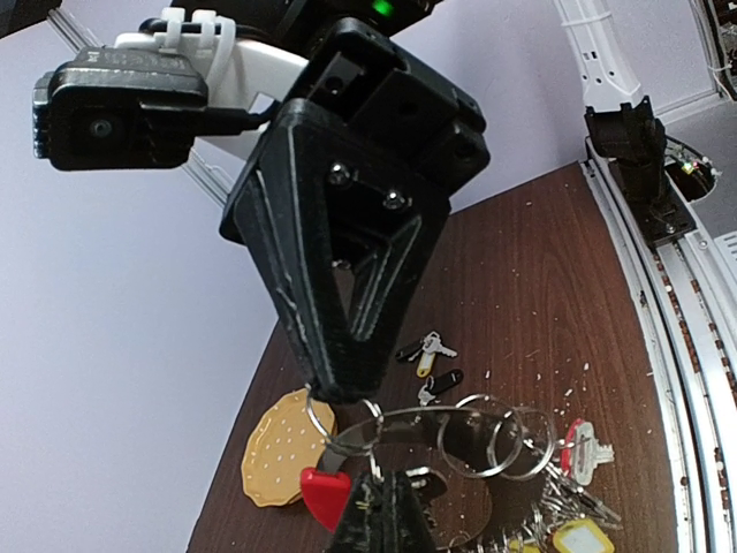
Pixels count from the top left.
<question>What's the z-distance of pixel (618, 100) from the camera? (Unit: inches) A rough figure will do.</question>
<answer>It's 13 inches away.</answer>
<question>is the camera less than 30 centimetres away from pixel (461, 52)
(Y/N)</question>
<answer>N</answer>
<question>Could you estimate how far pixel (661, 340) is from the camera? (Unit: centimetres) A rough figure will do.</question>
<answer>The camera is 31 centimetres from pixel (661, 340).</answer>
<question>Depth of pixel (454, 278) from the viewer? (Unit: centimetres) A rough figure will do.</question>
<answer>I'd say 58 centimetres.</answer>
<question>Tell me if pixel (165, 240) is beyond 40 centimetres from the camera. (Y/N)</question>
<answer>Y</answer>
